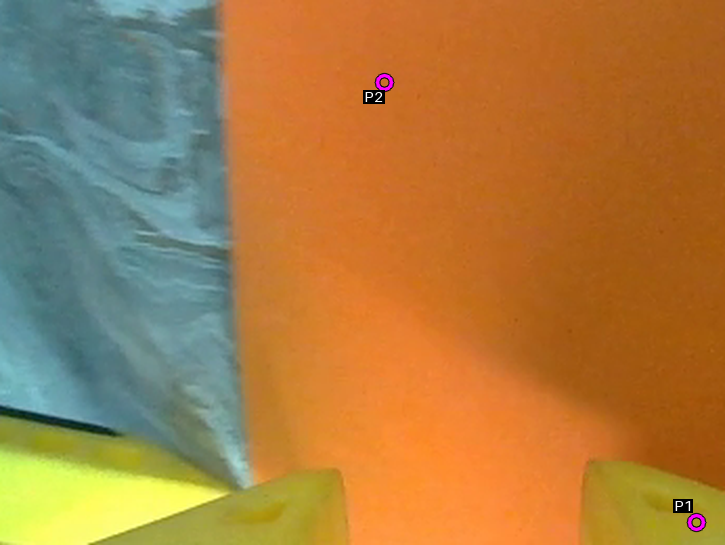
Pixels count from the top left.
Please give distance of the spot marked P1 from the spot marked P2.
My estimate is 2.7 in.
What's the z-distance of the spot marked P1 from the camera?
The spot marked P1 sits about 2.9 in away.
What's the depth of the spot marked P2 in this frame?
4.4 in or so.
